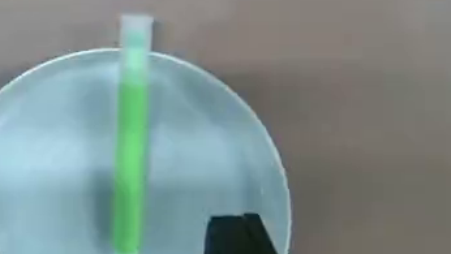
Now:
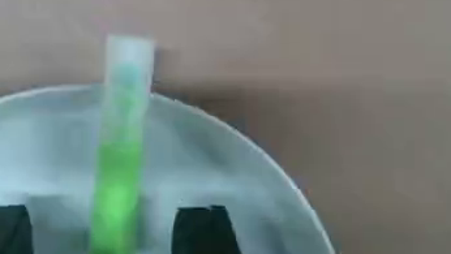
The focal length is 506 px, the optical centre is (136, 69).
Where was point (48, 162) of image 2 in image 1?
[82, 104]
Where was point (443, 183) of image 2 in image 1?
[355, 107]
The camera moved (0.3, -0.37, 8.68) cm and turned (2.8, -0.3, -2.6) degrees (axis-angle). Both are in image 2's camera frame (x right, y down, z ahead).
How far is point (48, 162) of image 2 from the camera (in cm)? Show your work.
Match in image 1: (82, 104)
Lens distortion: small
Corrected for the turn = (82, 104) rotated by (-2.8, 0.3, 2.6) degrees = (82, 126)
Shift in y = 126 - 162 = -36 px
Pixels from centre = 126 - 69 = 57 px
Depth = (focal length * move down - pixels from centre * move ahead) / shift = (506 * (-0.37) - 57 * 8.68) / (-36) = (-187.22 - 494.76) / (-36) = -681.98 / (-36) = 18.9 cm
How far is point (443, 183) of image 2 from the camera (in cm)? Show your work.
Match in image 1: (355, 107)
Lens distortion: small
Corrected for the turn = (355, 107) rotated by (-2.8, 0.3, 2.6) degrees = (357, 142)
Shift in x = 357 - 443 = -86 px
Pixels from centre = 357 - 136 = 221 px
Depth = (focal length * move right - pixels from centre * move ahead) / shift = (506 * 0.3 - 221 * 8.68) / (-86) = (151.8 - 1918.28) / (-86) = -1766.48 / (-86) = 20.5 cm
